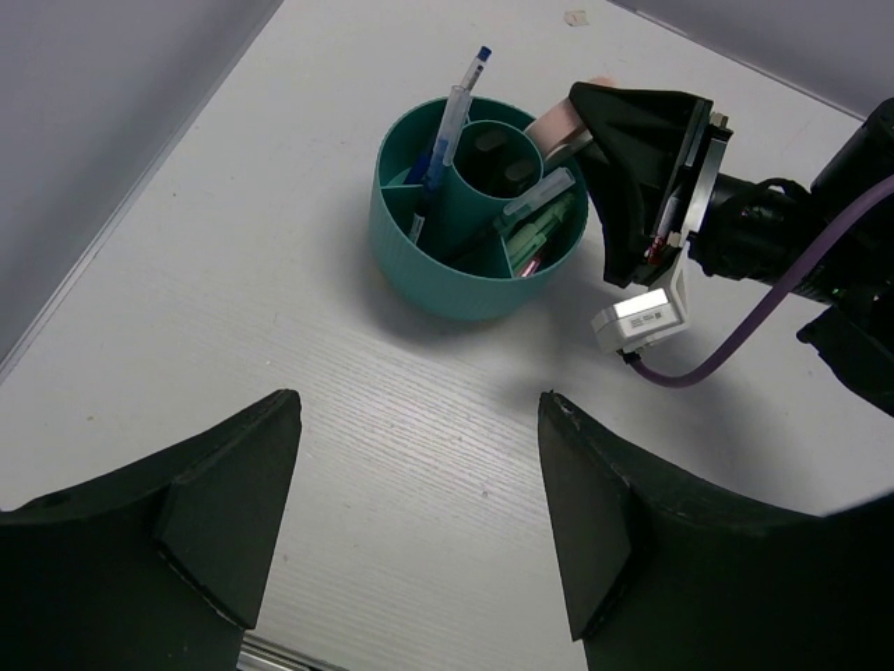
So how far away from us is the teal holder @ 477,290 in this picture? (in centimetres) No need to be exact. Just the number.
36

Does reaching the teal holder @ 477,290 mean moving the hand left or right?
right

